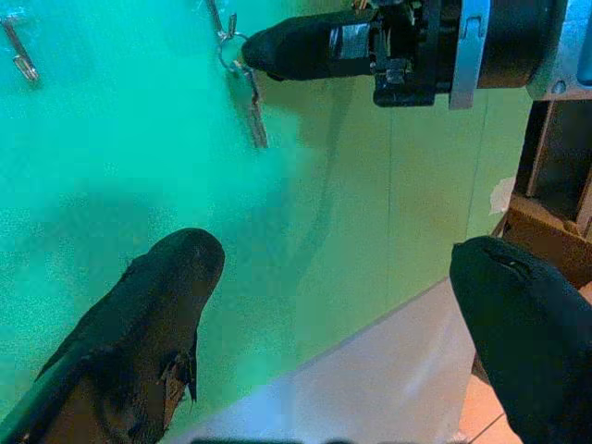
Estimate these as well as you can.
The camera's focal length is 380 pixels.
**Question:** Need to know how much deeper the spot at pixel (284,249) is than the spot at pixel (202,93). [mm]
**Answer:** roughly 85 millimeters

**Question:** The spot at pixel (403,268) to the spot at pixel (316,399), how far? [mm]
**Answer:** roughly 175 millimeters

**Question:** Guess how far the spot at pixel (316,399) is from the lens. [mm]
**Answer:** roughly 418 millimeters

**Question:** What's the camera's distance to the spot at pixel (429,62)? [mm]
**Answer:** roughly 154 millimeters

**Question:** nearer the camera? the spot at pixel (228,197) or the spot at pixel (309,50)
**Answer:** the spot at pixel (309,50)

